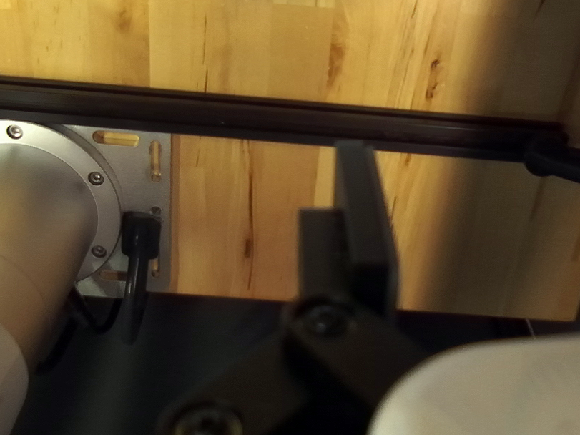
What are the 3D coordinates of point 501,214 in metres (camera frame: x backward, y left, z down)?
(-0.492, -0.136, -0.002)

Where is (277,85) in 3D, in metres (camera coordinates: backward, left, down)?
(-0.452, 0.008, -0.079)

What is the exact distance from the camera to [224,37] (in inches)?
17.22

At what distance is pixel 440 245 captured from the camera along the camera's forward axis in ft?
1.661

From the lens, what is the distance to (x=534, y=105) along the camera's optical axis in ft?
1.494

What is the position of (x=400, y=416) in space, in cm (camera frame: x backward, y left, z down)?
(-7.5, -1.1, 1.9)

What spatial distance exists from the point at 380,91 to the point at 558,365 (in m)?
0.387

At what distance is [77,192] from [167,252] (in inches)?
3.45

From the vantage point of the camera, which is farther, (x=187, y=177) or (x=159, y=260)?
(x=159, y=260)

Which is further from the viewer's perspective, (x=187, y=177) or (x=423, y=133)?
(x=187, y=177)

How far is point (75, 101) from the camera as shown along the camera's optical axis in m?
0.451

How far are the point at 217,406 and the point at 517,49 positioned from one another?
388mm

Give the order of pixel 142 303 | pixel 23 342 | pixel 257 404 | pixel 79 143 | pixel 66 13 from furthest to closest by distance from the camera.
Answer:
pixel 142 303 > pixel 79 143 > pixel 66 13 > pixel 23 342 > pixel 257 404

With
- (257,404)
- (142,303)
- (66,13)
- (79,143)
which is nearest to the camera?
(257,404)

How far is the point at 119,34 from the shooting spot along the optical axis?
437 mm

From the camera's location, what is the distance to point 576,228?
49.6 centimetres

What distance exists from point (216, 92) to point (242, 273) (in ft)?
0.439

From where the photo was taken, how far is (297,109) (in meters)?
0.454

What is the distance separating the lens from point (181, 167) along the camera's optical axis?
0.482 metres

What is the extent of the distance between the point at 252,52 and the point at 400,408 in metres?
0.385

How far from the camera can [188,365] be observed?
0.637 m

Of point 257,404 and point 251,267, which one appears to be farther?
point 251,267

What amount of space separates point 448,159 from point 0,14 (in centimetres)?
28.0
